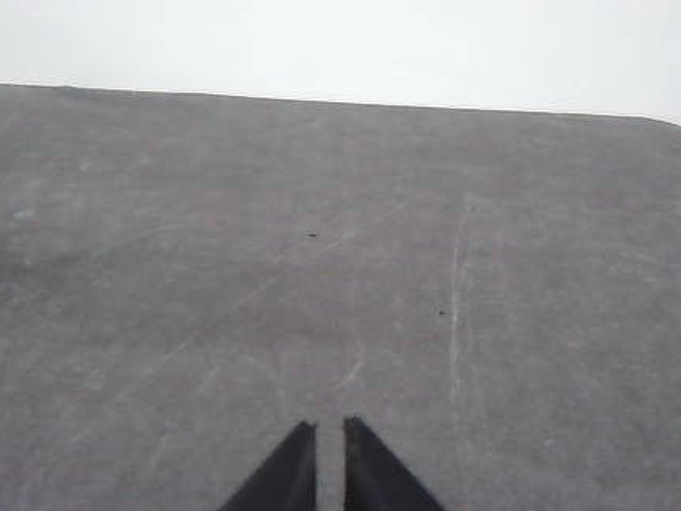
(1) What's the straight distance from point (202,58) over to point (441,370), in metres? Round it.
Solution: 0.46 metres
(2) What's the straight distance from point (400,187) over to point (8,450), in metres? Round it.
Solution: 0.34 metres
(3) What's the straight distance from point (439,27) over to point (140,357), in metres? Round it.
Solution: 0.47 metres
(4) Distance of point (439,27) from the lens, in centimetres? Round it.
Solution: 68 centimetres
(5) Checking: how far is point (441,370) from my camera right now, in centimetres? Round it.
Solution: 34 centimetres
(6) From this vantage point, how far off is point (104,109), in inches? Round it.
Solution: 25 inches
